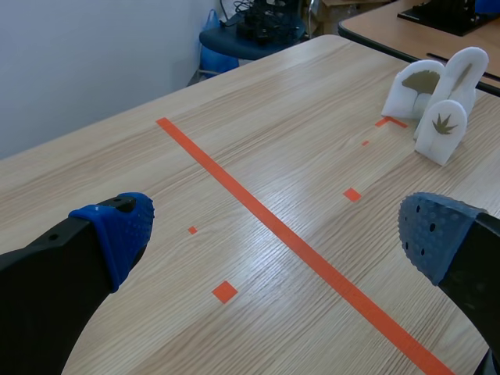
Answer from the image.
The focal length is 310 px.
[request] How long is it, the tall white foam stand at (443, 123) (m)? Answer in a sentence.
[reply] My estimate is 0.089 m.
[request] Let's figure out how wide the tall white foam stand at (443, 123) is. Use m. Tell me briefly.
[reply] Best guess: 0.062 m.
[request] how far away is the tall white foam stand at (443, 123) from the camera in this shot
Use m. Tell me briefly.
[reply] Around 0.440 m.
